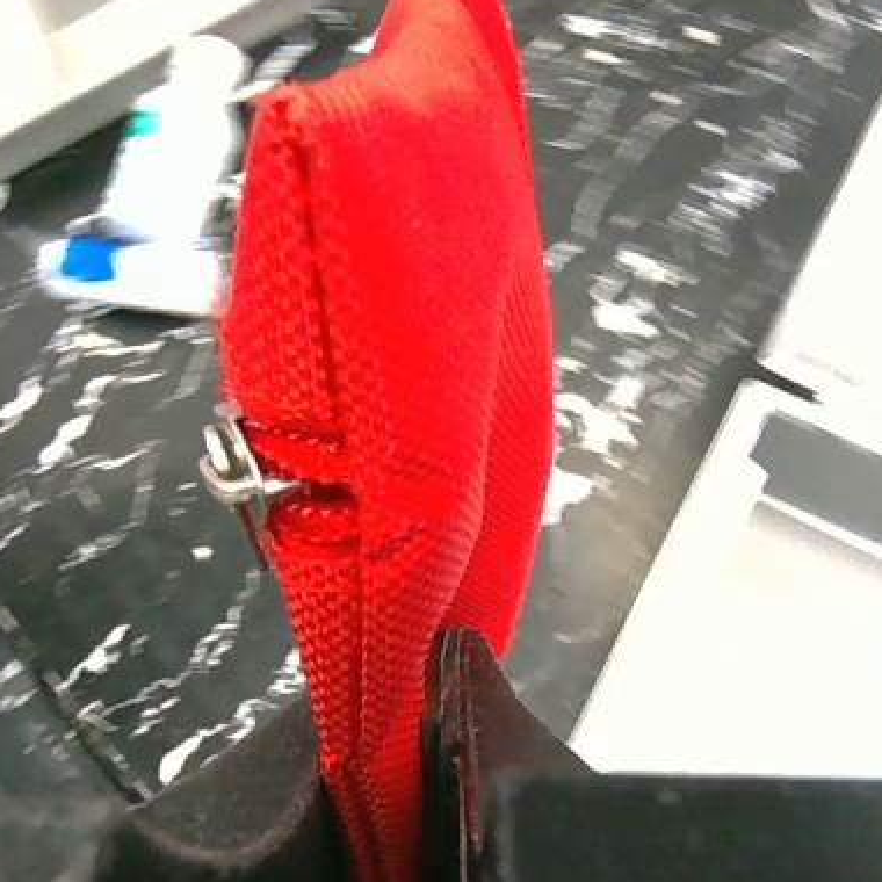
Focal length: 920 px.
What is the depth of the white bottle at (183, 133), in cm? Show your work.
True span ≈ 10.8 cm
Endpoints: (138, 240), (224, 40)
Span in pixels = √((224 − 138)² + (240 − 40)²) = 218 px
Distance = focal length × true span / span in pixels = 920 × 10.8 / 218 = 45.6 cm
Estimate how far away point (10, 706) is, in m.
0.446
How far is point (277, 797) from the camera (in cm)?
7.8
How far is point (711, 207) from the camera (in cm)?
42.4
